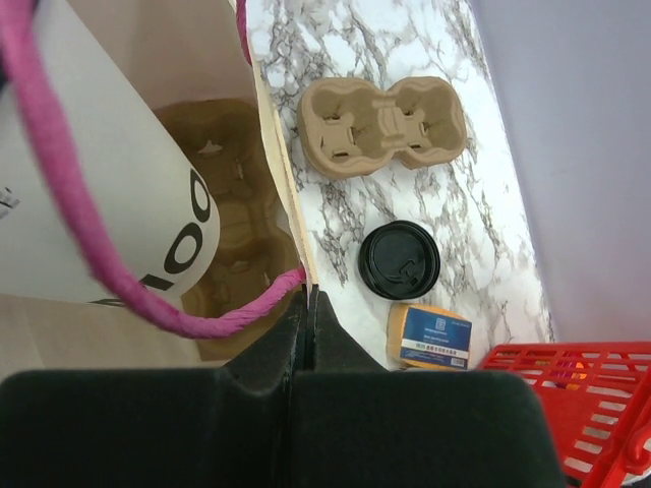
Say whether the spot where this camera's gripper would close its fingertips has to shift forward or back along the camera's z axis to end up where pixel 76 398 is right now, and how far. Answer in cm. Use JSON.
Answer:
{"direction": "back", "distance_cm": 11.6}

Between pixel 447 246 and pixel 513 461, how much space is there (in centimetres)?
53.9

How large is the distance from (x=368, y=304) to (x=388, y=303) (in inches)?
1.07

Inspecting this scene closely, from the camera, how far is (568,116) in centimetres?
53.3

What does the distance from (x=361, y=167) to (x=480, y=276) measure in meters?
0.257

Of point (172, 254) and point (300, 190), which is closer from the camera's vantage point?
point (172, 254)

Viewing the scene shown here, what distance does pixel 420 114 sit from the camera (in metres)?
0.515

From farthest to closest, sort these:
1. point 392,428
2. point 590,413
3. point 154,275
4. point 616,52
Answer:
1. point 616,52
2. point 590,413
3. point 154,275
4. point 392,428

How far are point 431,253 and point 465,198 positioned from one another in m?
0.136

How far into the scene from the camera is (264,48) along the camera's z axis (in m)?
0.469

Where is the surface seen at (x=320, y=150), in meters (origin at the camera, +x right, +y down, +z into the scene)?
(-0.008, -0.099, 0.415)

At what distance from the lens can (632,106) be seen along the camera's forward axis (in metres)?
0.464

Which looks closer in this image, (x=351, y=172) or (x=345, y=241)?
(x=351, y=172)

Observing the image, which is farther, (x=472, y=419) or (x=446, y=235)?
(x=446, y=235)

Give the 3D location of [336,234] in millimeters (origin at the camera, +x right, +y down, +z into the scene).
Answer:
(10, -14, 482)

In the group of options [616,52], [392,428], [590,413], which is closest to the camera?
[392,428]

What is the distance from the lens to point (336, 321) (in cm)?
10.9

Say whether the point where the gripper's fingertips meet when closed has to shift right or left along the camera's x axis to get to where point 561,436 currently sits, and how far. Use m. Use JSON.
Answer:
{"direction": "right", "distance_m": 0.218}

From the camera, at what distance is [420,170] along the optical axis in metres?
0.541

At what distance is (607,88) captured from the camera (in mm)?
483

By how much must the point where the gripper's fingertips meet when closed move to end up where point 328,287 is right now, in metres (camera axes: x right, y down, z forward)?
(0.006, 0.029, 0.322)

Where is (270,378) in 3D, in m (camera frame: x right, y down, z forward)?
(-0.010, 0.023, 0.070)

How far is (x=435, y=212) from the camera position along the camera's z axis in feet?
1.785

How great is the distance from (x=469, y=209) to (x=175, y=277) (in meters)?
0.496

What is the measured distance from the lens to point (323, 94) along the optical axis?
1.407ft

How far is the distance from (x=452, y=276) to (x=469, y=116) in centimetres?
23.9

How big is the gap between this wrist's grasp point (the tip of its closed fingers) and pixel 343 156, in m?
0.330
